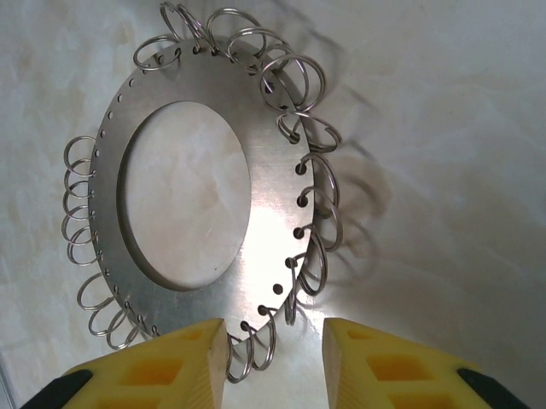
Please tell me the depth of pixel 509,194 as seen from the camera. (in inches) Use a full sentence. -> The distance between the lens and pixel 509,194 is 3.6 inches.
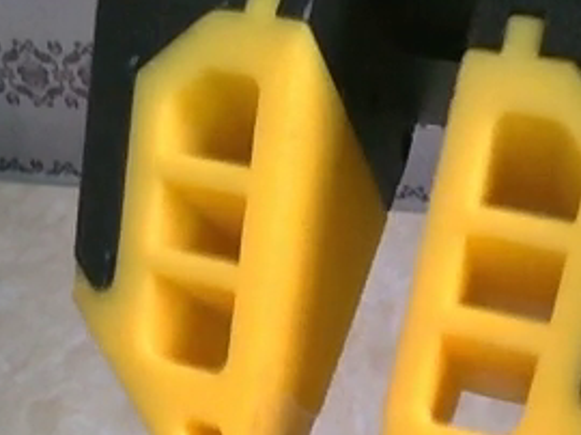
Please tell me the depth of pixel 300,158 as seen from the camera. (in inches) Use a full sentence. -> The distance between the lens and pixel 300,158 is 4.0 inches.
